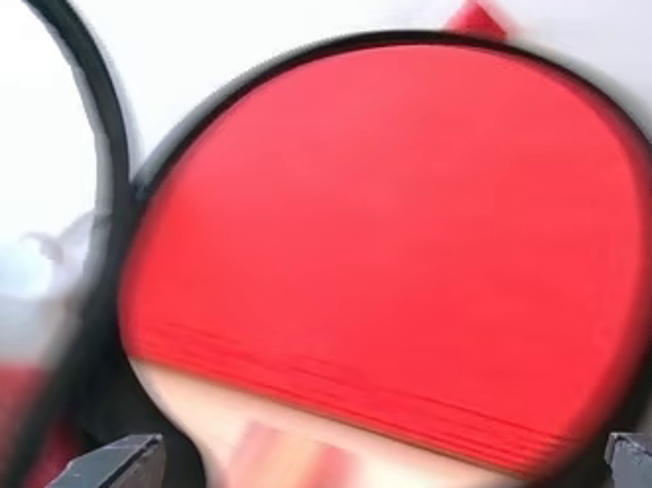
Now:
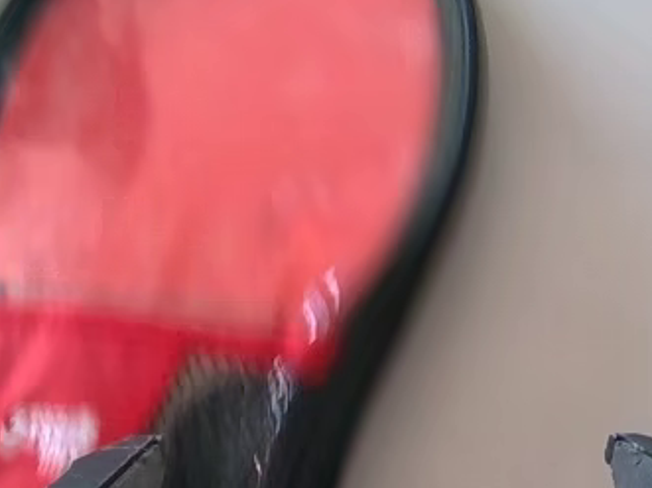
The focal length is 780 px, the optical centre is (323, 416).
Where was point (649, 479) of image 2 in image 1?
on the gripper
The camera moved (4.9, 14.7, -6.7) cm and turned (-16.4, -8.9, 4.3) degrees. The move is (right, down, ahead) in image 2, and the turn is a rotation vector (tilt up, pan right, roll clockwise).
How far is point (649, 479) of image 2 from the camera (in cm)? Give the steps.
In image 1: it moves with the camera, so can't triangulate
Depth ≈ 11.2 cm
